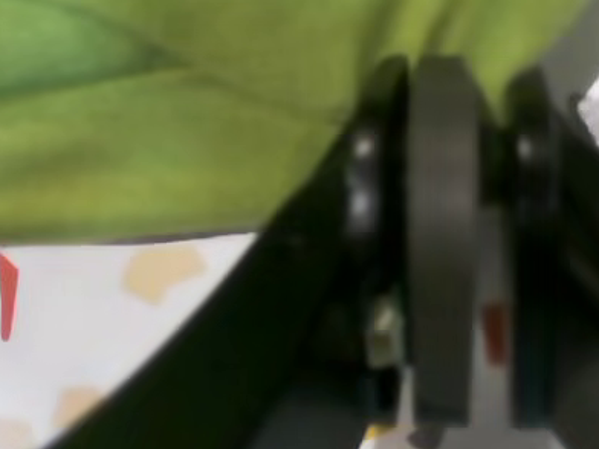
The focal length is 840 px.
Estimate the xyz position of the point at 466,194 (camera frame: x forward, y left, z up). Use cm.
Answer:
(8.7, -1.8, 0.3)

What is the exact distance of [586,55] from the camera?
0.100m

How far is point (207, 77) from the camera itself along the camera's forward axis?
4.64 inches

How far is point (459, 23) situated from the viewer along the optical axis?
0.339ft

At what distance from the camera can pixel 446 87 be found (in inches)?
3.79

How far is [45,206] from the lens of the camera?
5.12 inches

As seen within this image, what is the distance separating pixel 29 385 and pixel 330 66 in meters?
0.075

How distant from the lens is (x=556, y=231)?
0.086 m

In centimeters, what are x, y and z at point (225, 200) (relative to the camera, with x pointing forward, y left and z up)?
(11.9, 0.9, 0.3)

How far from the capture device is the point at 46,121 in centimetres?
12.7

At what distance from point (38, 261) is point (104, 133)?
2.5 cm

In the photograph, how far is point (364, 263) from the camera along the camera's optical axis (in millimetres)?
90

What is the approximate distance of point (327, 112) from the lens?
0.113 metres

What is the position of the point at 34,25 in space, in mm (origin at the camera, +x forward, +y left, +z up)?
(124, 35, 28)
